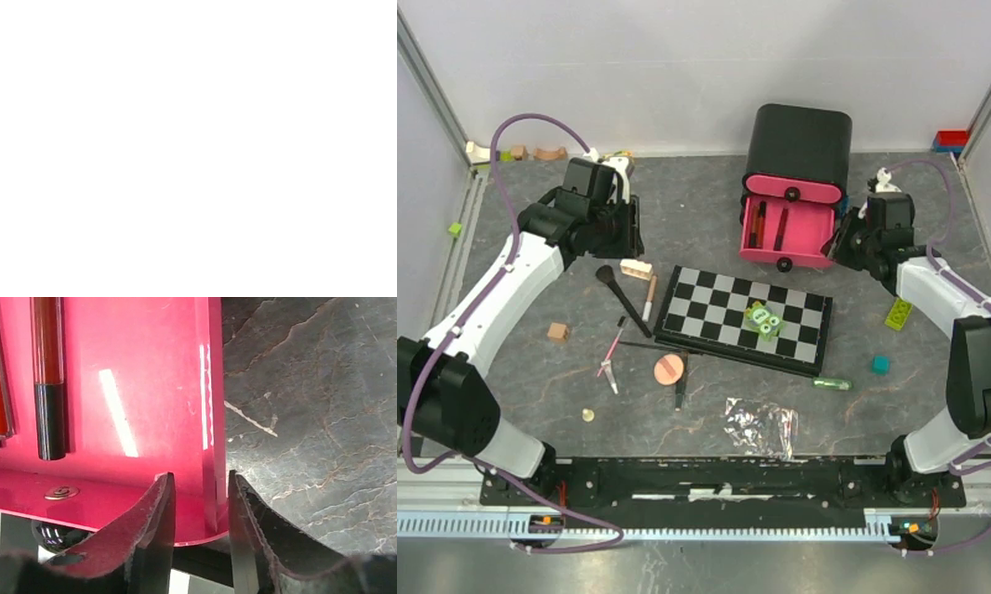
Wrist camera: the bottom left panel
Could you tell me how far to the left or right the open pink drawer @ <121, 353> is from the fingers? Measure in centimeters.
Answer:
Left: 3.6 centimeters.
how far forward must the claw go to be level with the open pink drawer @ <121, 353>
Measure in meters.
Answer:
0.063 meters.
